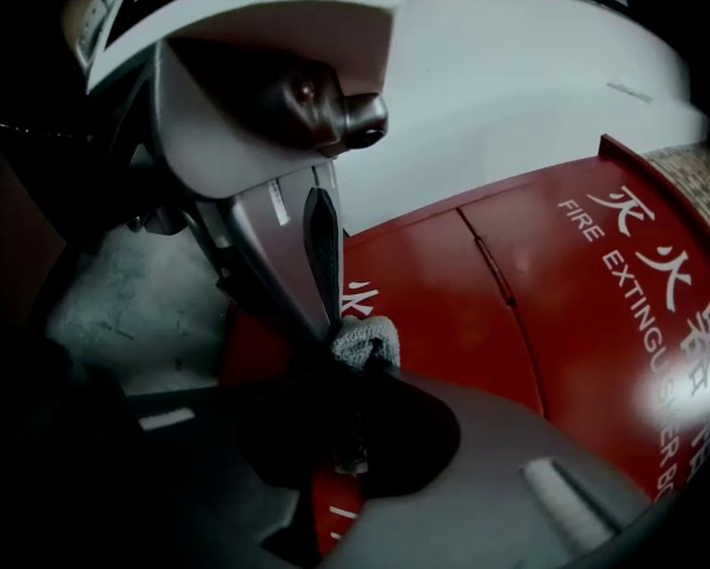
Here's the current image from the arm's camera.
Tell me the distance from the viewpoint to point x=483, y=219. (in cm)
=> 11.0 centimeters
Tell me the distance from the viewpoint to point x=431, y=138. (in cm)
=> 25.4 centimeters
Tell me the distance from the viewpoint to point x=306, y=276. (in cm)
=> 8.2 centimeters
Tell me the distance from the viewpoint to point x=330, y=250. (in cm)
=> 11.4 centimeters
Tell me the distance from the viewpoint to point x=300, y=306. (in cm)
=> 8.0 centimeters
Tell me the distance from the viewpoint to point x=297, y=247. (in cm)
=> 7.1 centimeters
